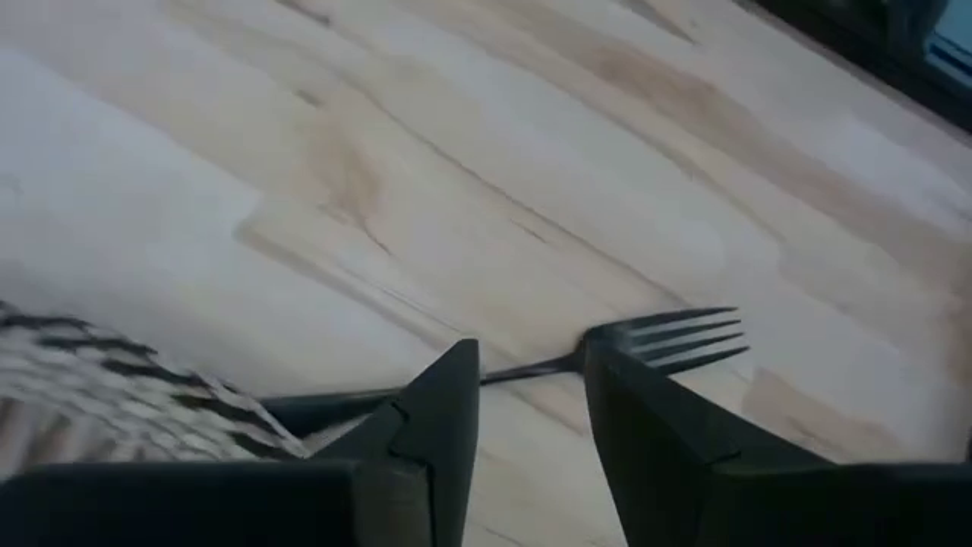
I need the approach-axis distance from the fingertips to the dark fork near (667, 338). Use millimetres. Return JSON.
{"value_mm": 82}
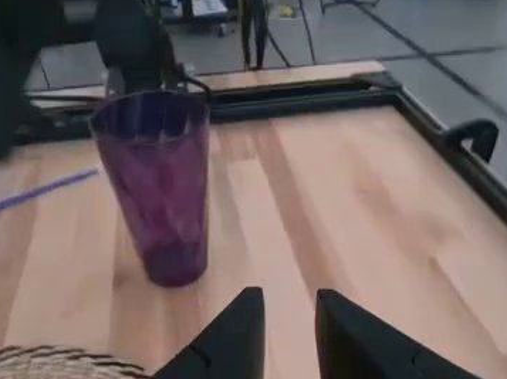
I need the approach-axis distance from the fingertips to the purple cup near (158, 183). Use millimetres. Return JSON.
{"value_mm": 237}
